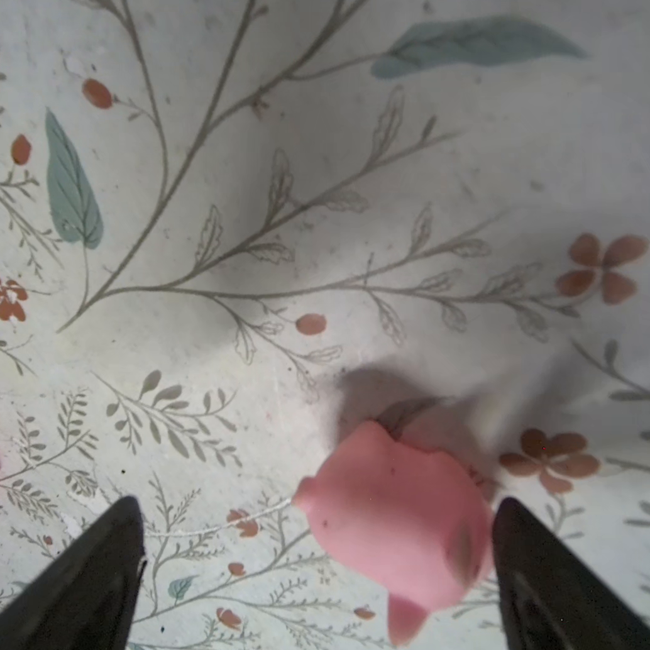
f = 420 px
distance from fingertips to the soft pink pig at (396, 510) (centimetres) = 1.9
